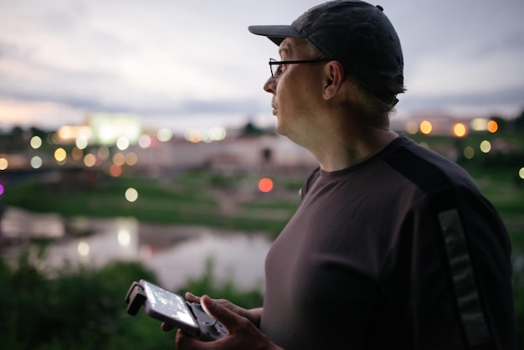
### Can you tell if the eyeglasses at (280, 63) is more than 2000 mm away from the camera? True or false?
false

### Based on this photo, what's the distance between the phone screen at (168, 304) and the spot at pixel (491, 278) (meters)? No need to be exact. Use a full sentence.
distance from the phone screen at (168, 304) to the spot at pixel (491, 278) is roughly 0.50 m

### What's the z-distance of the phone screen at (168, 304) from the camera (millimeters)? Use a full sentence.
The z-distance from the camera to the phone screen at (168, 304) is 1147 mm.

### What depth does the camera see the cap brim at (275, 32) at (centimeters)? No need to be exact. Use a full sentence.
The range from the camera to the cap brim at (275, 32) is 122 cm.

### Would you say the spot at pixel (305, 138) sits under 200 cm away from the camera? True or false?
true

